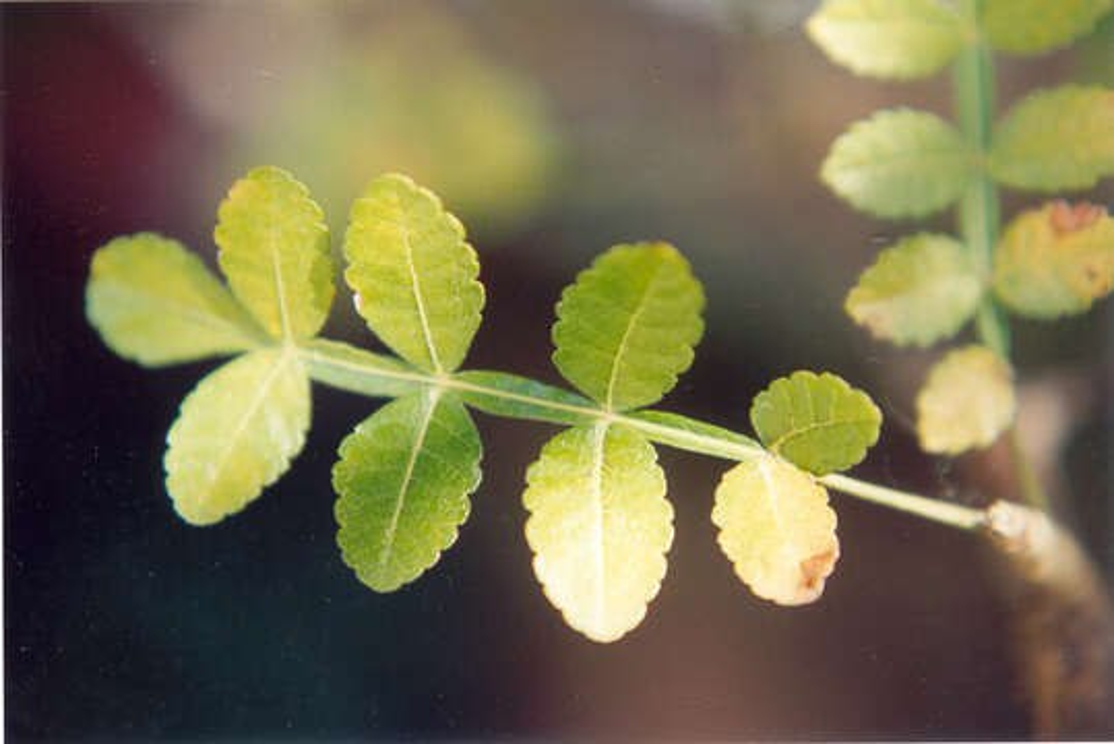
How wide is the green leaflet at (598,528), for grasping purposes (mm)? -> About 10 mm.
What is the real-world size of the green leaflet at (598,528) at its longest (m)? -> Around 0.015 m long.
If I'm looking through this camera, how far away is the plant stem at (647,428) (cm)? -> 9.4 cm from the camera.
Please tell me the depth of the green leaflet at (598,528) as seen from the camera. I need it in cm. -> That's 9.2 cm.
